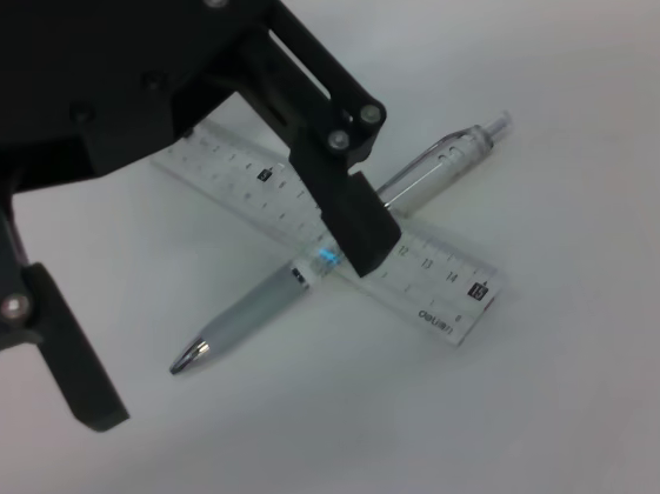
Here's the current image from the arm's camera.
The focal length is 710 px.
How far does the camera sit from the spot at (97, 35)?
Depth: 13.1 cm.

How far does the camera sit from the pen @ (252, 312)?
Depth: 24.6 cm.

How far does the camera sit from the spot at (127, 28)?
Depth: 13.3 cm.

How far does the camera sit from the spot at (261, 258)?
Depth: 26.3 cm.

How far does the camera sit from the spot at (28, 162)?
Depth: 13.8 cm.

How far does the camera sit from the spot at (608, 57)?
Depth: 26.0 cm.

